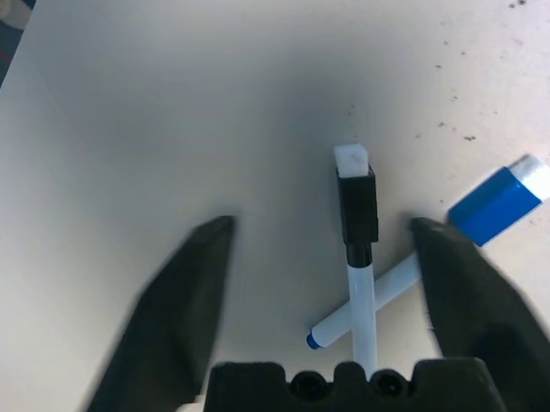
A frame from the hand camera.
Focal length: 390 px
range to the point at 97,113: 13 cm.
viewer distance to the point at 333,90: 11 cm.
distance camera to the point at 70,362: 21 cm.
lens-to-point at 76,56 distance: 12 cm.
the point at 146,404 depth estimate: 7 cm.
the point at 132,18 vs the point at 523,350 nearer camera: The point at 523,350.
